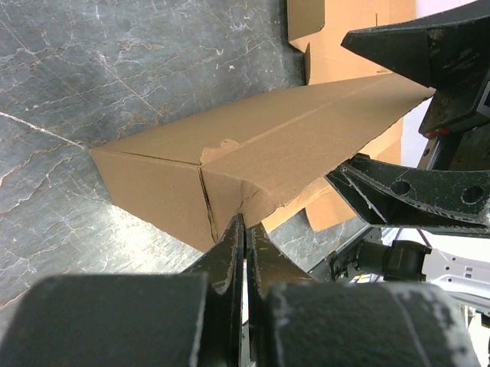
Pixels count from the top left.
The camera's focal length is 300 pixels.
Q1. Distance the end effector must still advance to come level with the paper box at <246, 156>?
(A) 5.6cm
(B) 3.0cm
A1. B

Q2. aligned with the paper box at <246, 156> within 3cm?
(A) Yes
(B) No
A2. A

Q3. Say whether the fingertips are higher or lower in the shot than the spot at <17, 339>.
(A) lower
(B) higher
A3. B

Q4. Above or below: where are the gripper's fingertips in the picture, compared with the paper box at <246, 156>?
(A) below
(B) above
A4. A

